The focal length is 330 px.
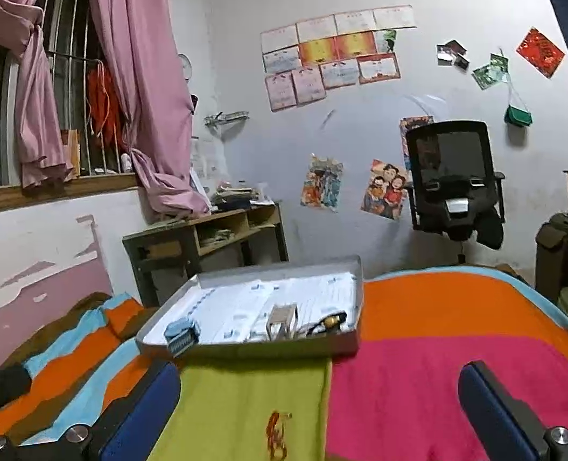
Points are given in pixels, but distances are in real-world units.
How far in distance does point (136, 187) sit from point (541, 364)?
1678 millimetres

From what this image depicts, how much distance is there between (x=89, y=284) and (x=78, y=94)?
877 millimetres

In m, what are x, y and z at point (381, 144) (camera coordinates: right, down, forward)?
(0.648, -0.591, 2.126)

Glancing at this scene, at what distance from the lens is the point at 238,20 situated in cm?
229.7

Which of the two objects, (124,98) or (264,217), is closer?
(124,98)

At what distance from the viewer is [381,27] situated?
6.512ft

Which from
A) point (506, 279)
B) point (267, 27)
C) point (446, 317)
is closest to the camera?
point (446, 317)

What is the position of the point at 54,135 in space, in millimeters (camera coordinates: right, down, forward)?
(-842, -368, 965)

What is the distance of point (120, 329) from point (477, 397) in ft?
3.466

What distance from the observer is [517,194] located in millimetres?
1860

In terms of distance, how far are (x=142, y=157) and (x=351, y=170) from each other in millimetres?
1348

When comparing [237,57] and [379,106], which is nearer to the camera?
[379,106]

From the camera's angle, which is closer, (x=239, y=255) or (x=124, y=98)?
(x=124, y=98)

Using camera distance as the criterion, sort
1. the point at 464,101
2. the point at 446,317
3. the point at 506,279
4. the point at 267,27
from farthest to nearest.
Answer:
the point at 267,27, the point at 464,101, the point at 506,279, the point at 446,317

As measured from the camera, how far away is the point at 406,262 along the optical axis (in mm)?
2182

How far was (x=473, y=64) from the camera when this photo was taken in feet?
5.971

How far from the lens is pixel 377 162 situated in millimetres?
2157

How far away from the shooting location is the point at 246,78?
2347mm

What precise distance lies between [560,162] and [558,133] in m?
0.214

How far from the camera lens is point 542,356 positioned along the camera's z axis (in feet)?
0.945

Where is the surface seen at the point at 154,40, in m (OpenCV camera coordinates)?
(-0.744, -1.082, 1.546)

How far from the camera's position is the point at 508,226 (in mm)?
1913

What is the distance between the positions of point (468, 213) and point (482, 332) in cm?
131.9
